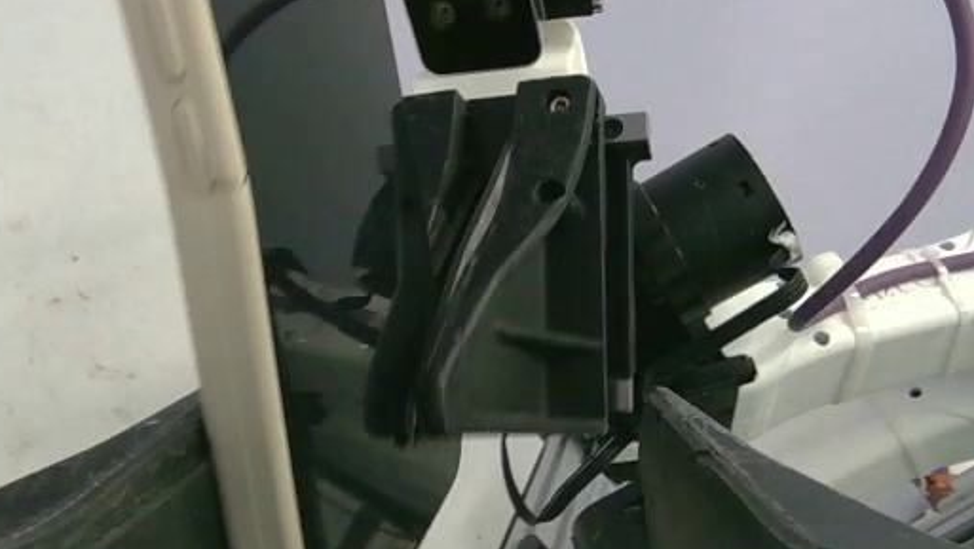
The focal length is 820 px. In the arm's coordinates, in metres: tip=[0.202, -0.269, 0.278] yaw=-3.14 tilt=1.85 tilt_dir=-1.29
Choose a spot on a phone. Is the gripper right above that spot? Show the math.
Phone: at (287, 344)
Spot straight below the gripper: (389, 445)
Gap right in the picture ≈ -0.032 m
Gap up in the picture ≈ -0.023 m, ignoring height (the point only appears above the landing spot because of the viewpoint)
Picture right, in the arm's axes = (cos(yaw), sin(yaw)) = (cos(-3.14), sin(-3.14)) = (-1.000, -0.002)
Picture up, in the arm's axes = (-sin(yaw), cos(yaw)) = (0.002, -1.000)
Move = gap right * picture right + gap up * picture up = -0.032 * (-1.000, -0.002) + (-0.023) * (0.002, -1.000) = (0.032, 0.023) m
Target = tip + move = (0.202, -0.269) + (0.032, 0.023) = (0.234, -0.246) m
Length of the move = sqrt(0.032^2 + 0.023^2) = 0.039 m
Lined up (within 0.02 m)? 0.039 >= 0.02, so no
